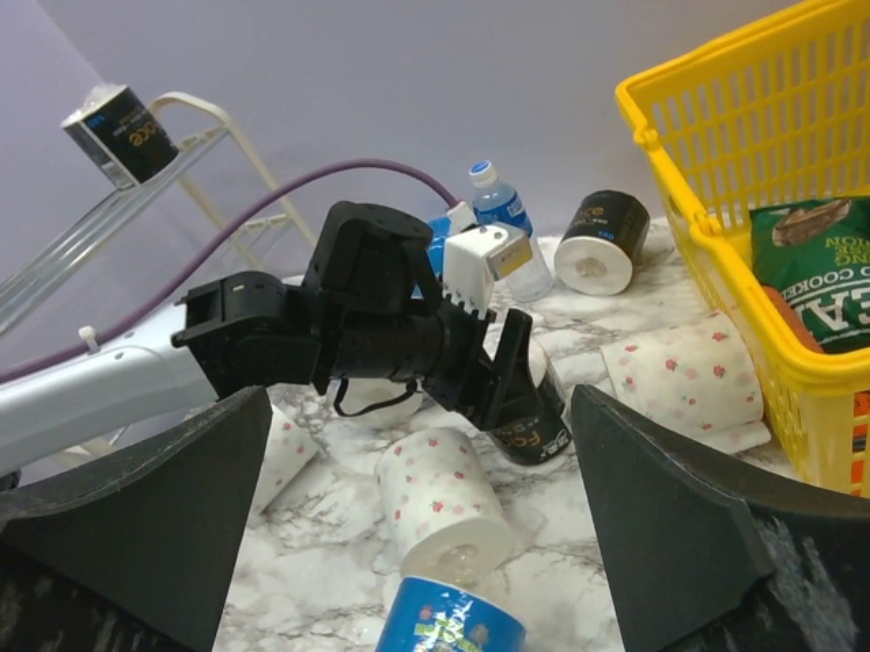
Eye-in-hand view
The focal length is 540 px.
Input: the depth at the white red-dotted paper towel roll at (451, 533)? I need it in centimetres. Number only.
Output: 45.8
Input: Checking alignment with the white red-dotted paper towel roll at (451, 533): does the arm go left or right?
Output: right
